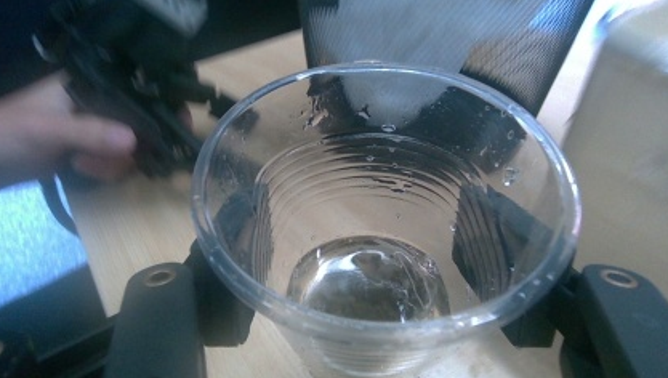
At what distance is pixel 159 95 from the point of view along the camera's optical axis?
0.742 ft

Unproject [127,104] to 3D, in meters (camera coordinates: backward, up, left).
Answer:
(-0.203, 0.049, 0.121)

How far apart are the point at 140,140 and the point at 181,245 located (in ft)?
0.249

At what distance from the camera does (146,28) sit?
197 millimetres

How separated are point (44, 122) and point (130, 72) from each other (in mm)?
61

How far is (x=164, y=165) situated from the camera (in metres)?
0.220

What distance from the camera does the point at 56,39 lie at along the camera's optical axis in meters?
0.195

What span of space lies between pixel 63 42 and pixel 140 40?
40 millimetres

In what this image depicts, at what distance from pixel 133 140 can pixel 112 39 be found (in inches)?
2.26

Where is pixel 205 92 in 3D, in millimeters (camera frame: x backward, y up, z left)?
(-275, 77, 101)

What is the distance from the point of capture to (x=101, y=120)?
20.9 cm

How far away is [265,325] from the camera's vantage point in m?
0.195

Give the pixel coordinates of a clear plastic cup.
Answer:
(383, 229)

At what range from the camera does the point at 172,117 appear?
21.8 centimetres

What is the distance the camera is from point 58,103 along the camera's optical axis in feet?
0.677
